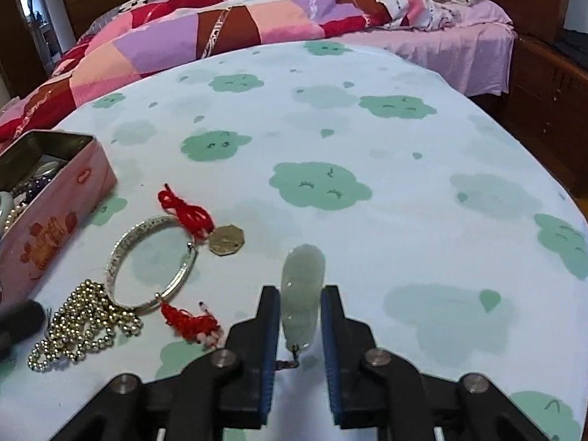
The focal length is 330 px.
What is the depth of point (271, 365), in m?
0.081
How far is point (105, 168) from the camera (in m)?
0.241
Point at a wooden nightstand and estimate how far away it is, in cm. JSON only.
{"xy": [557, 130], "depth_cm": 92.5}
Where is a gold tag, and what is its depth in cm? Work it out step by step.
Position in the image: (227, 240)
Edges: (208, 244), (244, 236)
Span in pixels = sqrt((244 - 208)^2 + (244 - 236)^2) = 37 px
Physical span: about 2.3 cm
Depth = focal length * physical span / span in pixels = 330 * 2.3 / 37 = 20.5 cm
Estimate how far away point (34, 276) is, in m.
0.181
